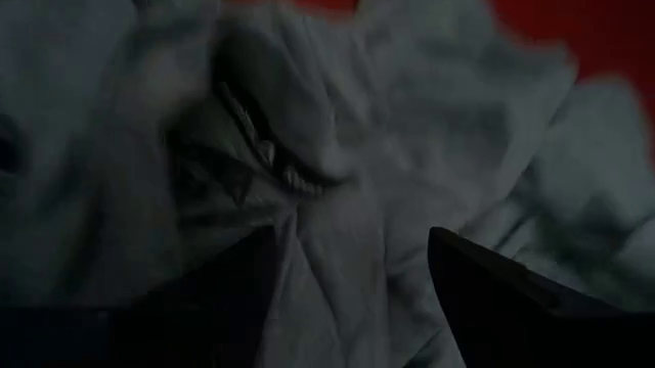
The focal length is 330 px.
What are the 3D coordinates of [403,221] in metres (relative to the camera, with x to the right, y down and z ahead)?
(0.030, 0.014, 0.137)

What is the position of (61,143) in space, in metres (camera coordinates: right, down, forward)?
(-0.075, -0.012, 0.092)

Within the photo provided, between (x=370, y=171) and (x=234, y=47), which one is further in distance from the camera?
(x=370, y=171)

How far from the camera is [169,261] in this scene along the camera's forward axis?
0.292ft

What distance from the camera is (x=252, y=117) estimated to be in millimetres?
112

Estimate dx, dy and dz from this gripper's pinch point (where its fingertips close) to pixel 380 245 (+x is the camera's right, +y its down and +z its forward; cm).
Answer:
(0.9, 0.4, 2.0)

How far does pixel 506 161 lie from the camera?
0.157 meters

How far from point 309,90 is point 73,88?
70 millimetres

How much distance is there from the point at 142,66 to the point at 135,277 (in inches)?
2.39

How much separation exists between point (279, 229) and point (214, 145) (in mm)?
35

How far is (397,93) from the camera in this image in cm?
16.1

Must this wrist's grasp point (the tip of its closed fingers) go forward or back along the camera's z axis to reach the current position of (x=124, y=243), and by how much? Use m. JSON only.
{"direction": "back", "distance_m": 0.021}

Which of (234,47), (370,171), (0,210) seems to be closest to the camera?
(0,210)

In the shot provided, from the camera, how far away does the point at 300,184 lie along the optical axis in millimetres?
117

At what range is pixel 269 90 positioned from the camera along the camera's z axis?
0.112 m

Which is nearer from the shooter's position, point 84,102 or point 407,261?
point 84,102

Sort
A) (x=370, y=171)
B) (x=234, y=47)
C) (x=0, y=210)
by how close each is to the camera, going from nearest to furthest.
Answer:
(x=0, y=210) < (x=234, y=47) < (x=370, y=171)

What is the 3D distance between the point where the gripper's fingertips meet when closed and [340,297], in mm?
22

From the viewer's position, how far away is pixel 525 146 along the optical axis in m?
0.161

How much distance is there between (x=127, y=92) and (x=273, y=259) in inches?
2.54

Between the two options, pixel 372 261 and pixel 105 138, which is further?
pixel 372 261

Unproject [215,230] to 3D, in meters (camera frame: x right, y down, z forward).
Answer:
(-0.036, 0.014, 0.104)

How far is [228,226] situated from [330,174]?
0.128 feet

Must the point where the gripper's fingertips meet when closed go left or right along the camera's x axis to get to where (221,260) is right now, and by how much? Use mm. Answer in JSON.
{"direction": "left", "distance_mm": 36}

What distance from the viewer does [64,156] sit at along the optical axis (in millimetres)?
91

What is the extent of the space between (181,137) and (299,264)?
56 mm

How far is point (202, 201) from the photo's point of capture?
0.104m
